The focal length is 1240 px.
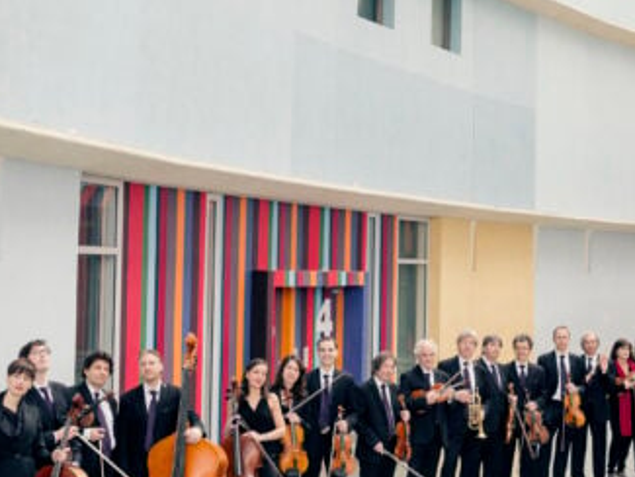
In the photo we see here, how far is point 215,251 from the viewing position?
12279 millimetres

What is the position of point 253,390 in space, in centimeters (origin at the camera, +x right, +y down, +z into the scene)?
(-46, 109, 910)

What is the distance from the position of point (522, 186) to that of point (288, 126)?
5.91 m

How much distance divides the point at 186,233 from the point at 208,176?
99 centimetres

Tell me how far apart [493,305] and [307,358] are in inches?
184

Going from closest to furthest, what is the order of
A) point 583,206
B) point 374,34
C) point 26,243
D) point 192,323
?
point 26,243 → point 192,323 → point 374,34 → point 583,206

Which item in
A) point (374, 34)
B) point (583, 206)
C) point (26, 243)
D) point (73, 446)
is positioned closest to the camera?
point (73, 446)

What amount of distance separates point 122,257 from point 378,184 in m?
4.16

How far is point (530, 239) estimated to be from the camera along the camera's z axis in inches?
730

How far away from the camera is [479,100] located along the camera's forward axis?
54.1 ft

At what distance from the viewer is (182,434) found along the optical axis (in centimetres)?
799

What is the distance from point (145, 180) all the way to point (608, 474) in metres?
5.76

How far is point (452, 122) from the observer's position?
1583 cm

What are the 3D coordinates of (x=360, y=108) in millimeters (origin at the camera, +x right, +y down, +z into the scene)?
(481, -1445, 13826)

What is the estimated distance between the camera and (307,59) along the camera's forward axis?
1288cm

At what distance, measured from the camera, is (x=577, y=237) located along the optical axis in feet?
64.8

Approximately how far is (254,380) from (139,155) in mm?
1917

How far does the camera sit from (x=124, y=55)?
33.0ft

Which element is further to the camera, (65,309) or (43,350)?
(65,309)

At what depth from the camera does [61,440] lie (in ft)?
24.2

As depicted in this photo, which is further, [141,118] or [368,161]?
[368,161]

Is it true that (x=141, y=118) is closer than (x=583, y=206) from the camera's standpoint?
Yes

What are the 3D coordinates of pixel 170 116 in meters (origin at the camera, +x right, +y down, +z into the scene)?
(-1.24, -1.04, 10.73)
